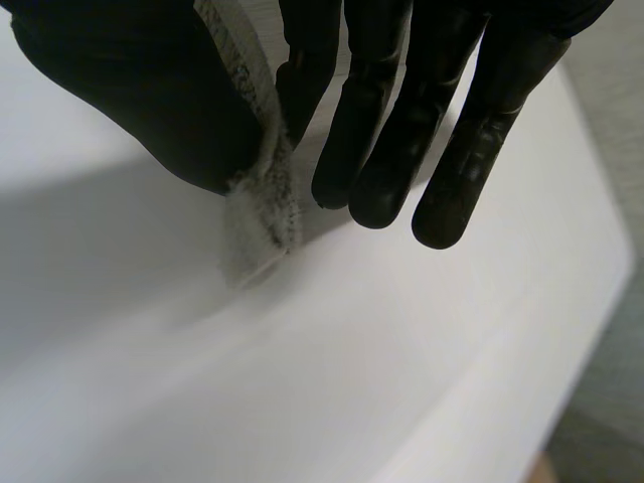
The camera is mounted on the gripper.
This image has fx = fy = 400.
camera to point (112, 271) distance pls
A rough figure will do. 19 centimeters
camera to point (104, 273) distance pls
A rough figure will do. 18 centimeters
camera to point (495, 360) distance pls
A rough figure will do. 37 centimeters
camera to point (494, 432) distance pls
A rough figure will do. 36 centimeters
camera to point (174, 224) distance pls
A rough figure will do. 21 centimeters
camera to point (274, 58) distance pls
A rough figure will do. 26 centimeters
Looking at this photo, what's the depth of point (81, 344)? A rough figure will do. 18 centimeters
What distance separates point (174, 224) from point (104, 273)? A rough figure will do. 4 centimeters
